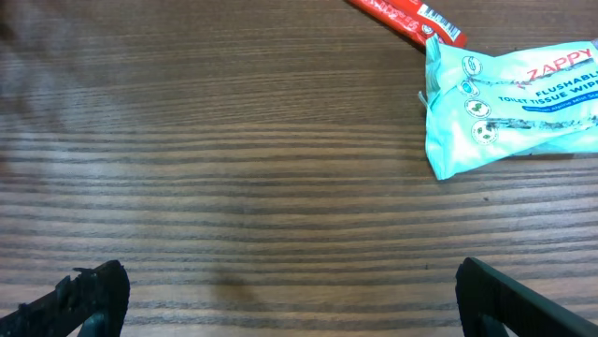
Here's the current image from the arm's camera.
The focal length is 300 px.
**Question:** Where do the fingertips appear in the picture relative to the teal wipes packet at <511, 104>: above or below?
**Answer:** Below

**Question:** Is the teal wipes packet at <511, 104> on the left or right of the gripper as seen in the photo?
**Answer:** Right

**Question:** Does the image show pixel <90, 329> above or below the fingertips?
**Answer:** Below

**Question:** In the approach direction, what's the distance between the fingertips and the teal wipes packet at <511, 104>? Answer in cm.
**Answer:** Around 10.1 cm

